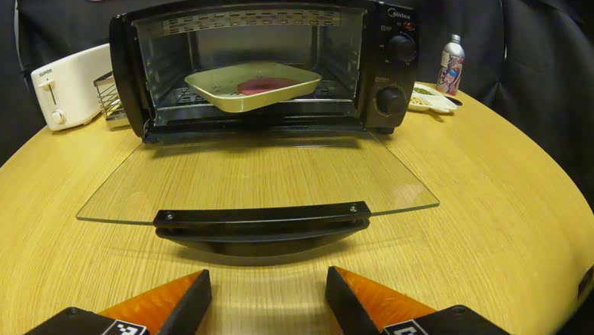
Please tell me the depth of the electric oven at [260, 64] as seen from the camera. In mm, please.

Approximately 331 mm

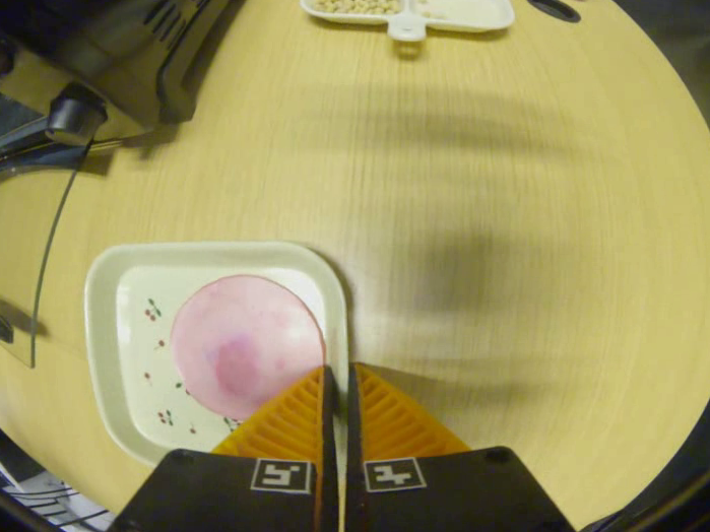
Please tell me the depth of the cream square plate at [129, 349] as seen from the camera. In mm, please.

Approximately 158 mm

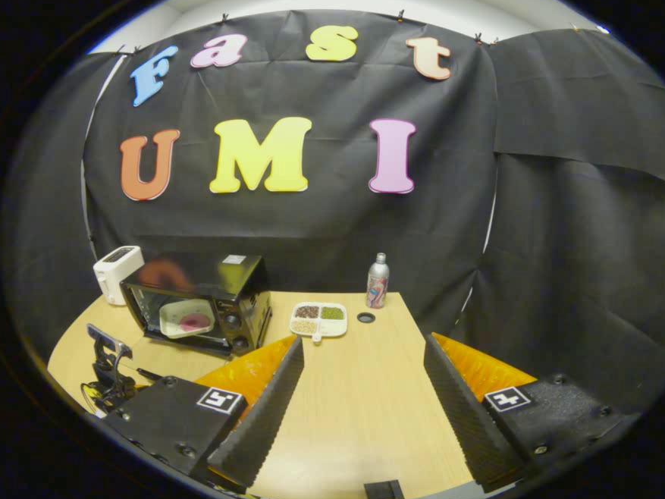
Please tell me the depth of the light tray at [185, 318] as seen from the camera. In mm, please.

Approximately 530 mm

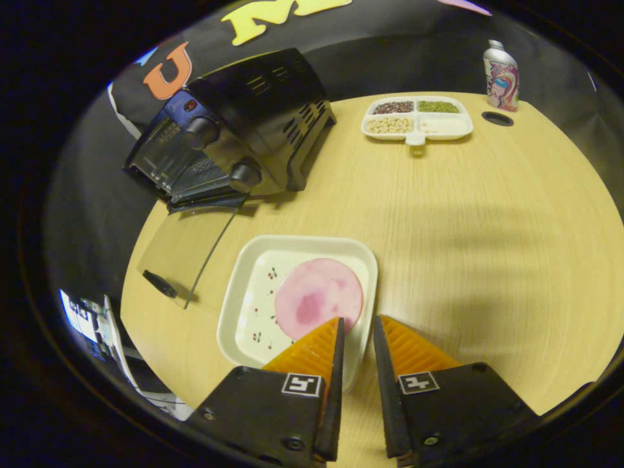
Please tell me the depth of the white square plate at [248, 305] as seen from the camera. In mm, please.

Approximately 200 mm

